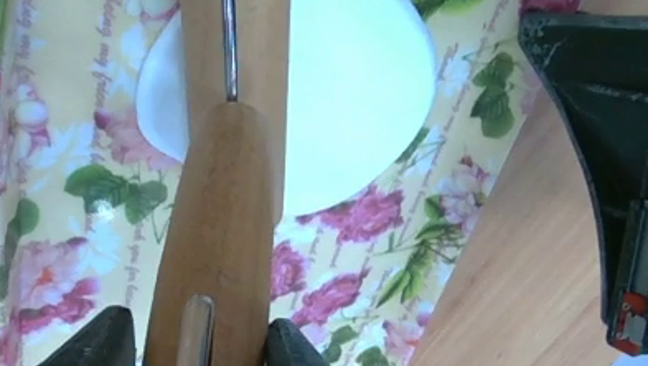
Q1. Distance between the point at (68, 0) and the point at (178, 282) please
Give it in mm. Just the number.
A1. 106

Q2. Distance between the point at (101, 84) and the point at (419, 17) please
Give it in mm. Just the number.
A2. 115

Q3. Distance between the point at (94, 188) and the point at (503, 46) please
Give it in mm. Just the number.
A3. 171

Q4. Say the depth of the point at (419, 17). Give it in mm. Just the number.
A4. 261

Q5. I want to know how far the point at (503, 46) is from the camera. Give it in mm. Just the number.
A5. 299

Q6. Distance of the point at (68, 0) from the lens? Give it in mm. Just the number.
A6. 194

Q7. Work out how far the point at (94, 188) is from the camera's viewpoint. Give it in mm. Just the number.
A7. 232

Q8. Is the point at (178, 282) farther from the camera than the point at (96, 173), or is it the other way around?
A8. point at (96, 173)

